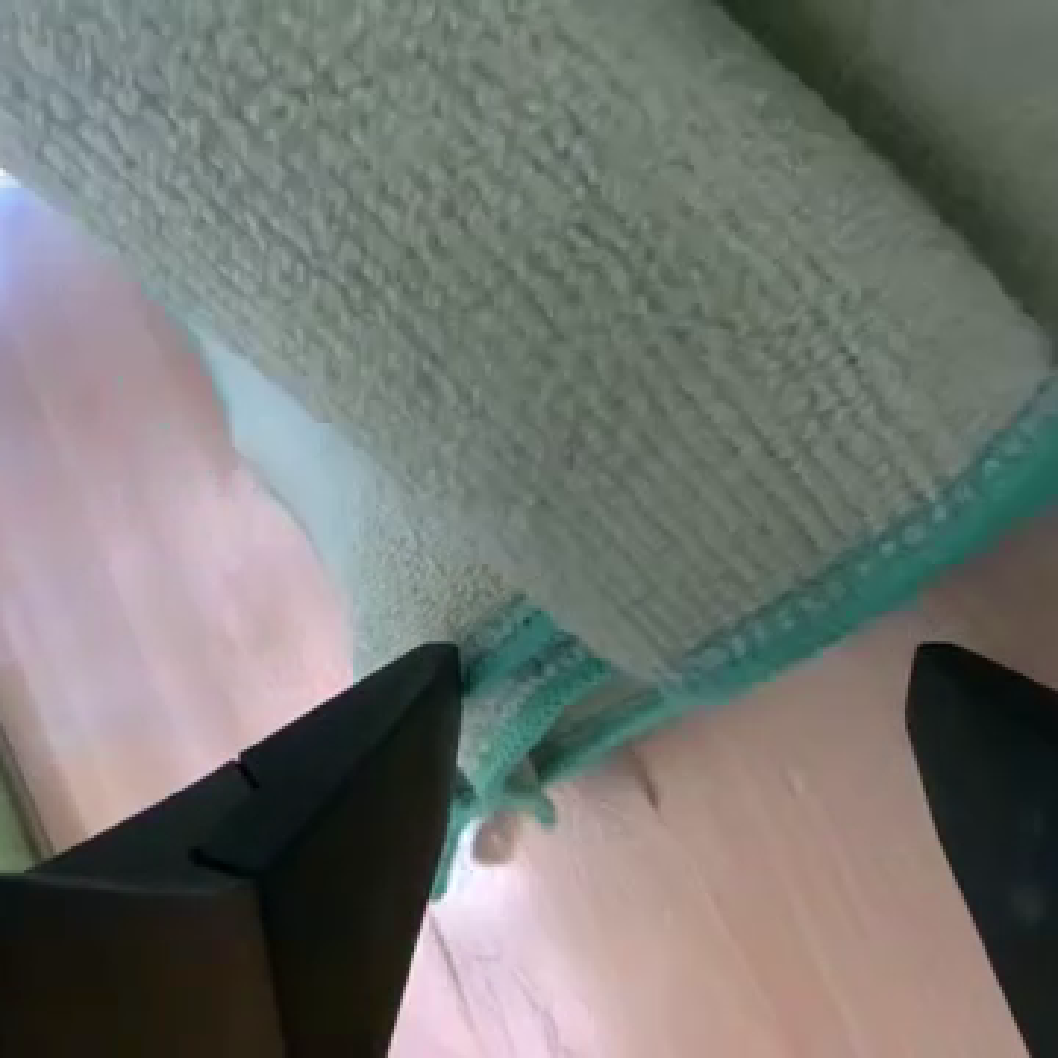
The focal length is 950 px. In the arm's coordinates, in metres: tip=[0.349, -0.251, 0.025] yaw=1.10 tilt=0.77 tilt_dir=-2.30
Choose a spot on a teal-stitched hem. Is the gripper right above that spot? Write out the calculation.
Teal-stitched hem: at (883, 545)
Where the gripper would land: (822, 645)
Offset right in the image ≈ 0.021 m
Offset up in the image ≈ 0.021 m
Image right, in the arm's axes = (cos(yaw), sin(yaw)) = (cos(1.10), sin(1.10)) = (0.454, 0.891)
Image up, in the arm's axes = (-sin(yaw), cos(yaw)) = (-0.891, 0.454)
Move = offset right * image right + offset up * image up = 0.021 * (0.454, 0.891) + 0.021 * (-0.891, 0.454) = (-0.009, 0.028) m
New position = tip + move = (0.349, -0.251) + (-0.009, 0.028) = (0.340, -0.223) m
Distance to move = sqrt((-0.009)^2 + 0.028^2) = 0.029 m
Lined up (within 0.02 m)? 0.029 >= 0.02, so no
